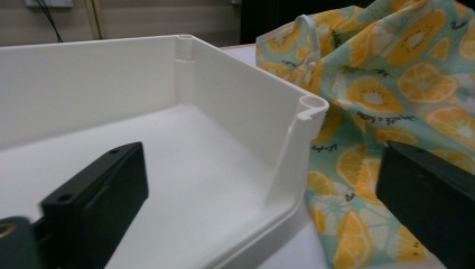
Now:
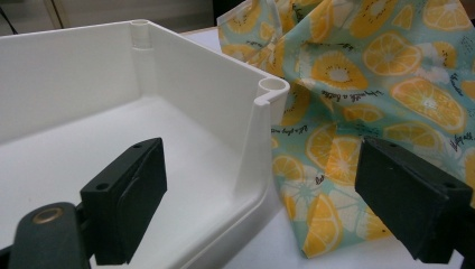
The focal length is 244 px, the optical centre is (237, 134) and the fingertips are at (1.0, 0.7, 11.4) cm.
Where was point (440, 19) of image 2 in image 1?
out of view
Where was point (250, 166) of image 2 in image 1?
[285, 177]
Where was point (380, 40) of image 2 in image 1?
[414, 69]
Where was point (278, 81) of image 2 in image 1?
[318, 99]
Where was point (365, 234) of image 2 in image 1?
[396, 255]
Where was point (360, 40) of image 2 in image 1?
[395, 68]
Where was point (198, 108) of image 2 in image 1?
[233, 119]
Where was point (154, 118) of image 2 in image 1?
[186, 126]
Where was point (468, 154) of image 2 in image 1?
out of view
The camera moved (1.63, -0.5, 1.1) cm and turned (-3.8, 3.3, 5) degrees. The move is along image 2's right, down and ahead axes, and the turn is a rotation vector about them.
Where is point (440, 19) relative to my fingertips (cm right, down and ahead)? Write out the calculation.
Match in image 1: out of view, so can't triangulate
Estimated depth ≈ 20.6 cm
Right of the camera ≈ 17.3 cm
Down from the camera ≈ -9.8 cm
Offset = (right, down, depth) - fingertips = (17.3, -9.8, 20.6) - (1.0, 0.7, 11.4) = (16.3, -10.5, 9.2) cm
Would the fingertips close on that exact spot? no
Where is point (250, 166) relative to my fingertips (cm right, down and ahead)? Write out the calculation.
Match in image 1: (285, 177)
Lens distortion: small
With the camera's turn undone = (285, 177) rotated by (3.8, -3.3, -5) degrees = (273, 157)
Disparity in x = 273 - 250 = 23 px
Pixels from centre = 273 - 237 = 36 px
Depth = (focal length · move right - pixels from centre · move ahead) / disparity = (244 · 1.63 - 36 · 1.1) / 23 = (397.72 - 39.6) / 23 = 358.12 / 23 = 15.6 cm
Right of the camera = (x - centre x) · depth / focal length = (250 - 237) · 15.6 / 244 = 0.8 cm
Down from the camera = (y - centre y) · depth / focal length = (166 - 134) · 15.6 / 244 = 2.0 cm
Offset = (right, down, depth) - fingertips = (0.8, 2.0, 15.6) - (1.0, 0.7, 11.4) = (-0.2, 1.3, 4.2) cm
Would the fingertips close on that exact spot? no
